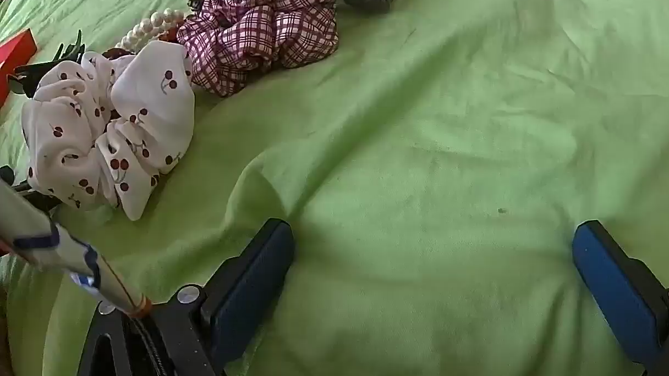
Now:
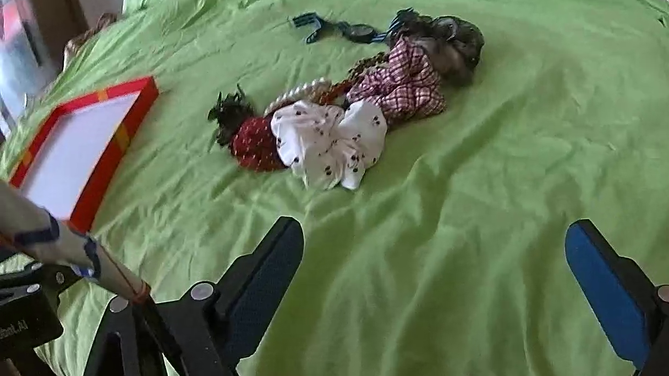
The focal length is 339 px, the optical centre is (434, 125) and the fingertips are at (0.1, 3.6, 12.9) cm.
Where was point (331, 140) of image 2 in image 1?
[103, 123]
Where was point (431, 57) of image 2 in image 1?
out of view
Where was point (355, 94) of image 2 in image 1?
[185, 29]
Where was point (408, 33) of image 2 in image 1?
out of view
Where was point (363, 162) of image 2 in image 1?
[146, 168]
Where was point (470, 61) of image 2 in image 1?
out of view
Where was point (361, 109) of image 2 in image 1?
[142, 57]
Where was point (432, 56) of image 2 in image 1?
out of view
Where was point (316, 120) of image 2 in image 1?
[76, 87]
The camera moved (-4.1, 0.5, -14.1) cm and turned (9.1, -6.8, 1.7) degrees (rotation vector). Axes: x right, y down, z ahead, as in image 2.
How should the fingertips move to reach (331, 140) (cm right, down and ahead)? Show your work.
In image 1: (103, 123)
Lens distortion: too large to triangulate
Estimated depth: about 22.9 cm
Right of the camera: about -7.2 cm
Down from the camera: about 1.0 cm
Offset = (right, down, depth) - fingertips = (-7.2, 1.0, 22.9) - (0.1, 3.6, 12.9) = (-7.3, -2.6, 10.0) cm
Would closing now pinch that exact spot? no
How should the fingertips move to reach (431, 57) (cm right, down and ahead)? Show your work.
In image 1: out of view, so can't triangulate
Estimated depth: about 30.9 cm
Right of the camera = (x - centre x) * depth / focal length = (431 - 434) * 30.9 / 339 = -0.3 cm
Down from the camera = (y - centre y) * depth / focal length = (57 - 125) * 30.9 / 339 = -6.2 cm
Offset = (right, down, depth) - fingertips = (-0.3, -6.2, 30.9) - (0.1, 3.6, 12.9) = (-0.4, -9.8, 18.0) cm
Would closing now pinch that exact spot? no
